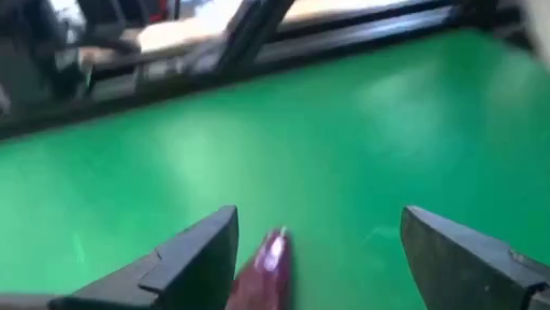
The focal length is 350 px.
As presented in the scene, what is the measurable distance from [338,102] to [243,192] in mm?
101

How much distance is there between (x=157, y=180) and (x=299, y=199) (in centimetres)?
8.4

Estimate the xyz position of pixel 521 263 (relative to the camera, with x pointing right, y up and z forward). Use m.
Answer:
(0.049, -0.021, 0.066)

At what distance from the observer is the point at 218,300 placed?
86 millimetres

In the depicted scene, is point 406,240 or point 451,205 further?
point 451,205

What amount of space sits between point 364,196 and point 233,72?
152 millimetres

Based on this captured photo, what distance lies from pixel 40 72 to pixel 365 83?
8.76 inches

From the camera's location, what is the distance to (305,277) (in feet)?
0.486

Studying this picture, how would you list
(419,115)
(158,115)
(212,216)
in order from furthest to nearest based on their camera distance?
(158,115), (419,115), (212,216)

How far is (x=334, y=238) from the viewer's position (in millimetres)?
161

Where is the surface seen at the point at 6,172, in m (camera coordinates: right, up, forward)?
(-0.167, -0.011, 0.222)

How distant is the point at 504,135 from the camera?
202 mm

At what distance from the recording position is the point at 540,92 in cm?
22.9

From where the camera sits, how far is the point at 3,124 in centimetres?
24.3

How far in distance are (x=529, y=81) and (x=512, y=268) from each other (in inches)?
9.26

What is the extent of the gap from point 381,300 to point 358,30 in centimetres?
24.2

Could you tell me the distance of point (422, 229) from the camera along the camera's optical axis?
0.090 meters

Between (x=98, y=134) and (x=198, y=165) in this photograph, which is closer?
(x=198, y=165)

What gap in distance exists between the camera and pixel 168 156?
219mm

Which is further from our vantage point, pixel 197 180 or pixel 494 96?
pixel 494 96

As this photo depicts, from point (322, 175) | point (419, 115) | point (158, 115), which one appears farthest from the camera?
point (158, 115)

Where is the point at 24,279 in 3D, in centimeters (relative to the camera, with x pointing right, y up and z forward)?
(-11.5, -5.7, 16.2)

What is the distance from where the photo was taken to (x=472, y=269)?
7.0cm
